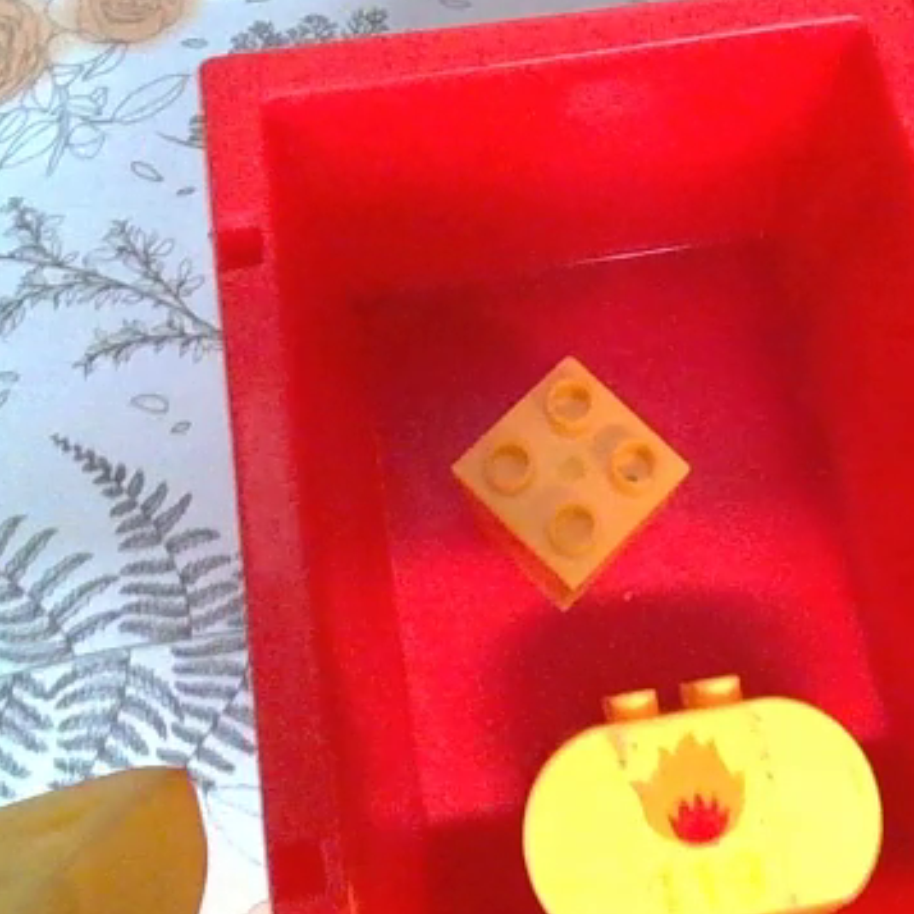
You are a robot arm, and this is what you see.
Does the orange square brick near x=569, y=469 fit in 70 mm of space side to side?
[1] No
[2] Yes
[2]
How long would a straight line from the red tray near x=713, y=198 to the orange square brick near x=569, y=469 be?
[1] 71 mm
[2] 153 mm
[1]
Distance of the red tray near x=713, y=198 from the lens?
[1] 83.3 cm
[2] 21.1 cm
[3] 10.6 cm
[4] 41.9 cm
[2]
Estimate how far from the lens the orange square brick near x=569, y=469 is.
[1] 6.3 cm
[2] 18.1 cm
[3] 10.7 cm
[2]
